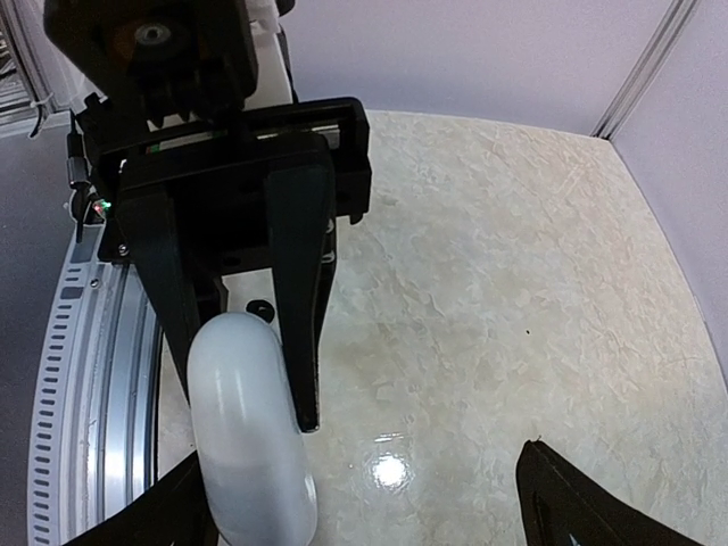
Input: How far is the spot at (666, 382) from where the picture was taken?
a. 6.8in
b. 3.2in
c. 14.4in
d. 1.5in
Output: c. 14.4in
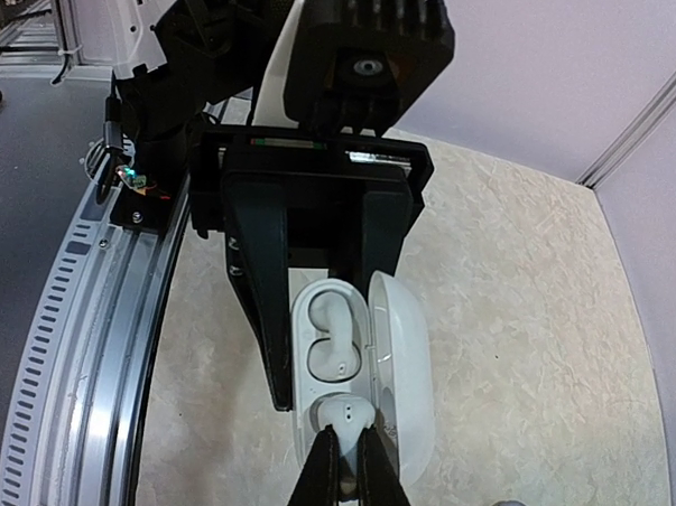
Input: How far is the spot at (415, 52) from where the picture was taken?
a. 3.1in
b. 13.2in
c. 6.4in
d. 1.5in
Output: a. 3.1in
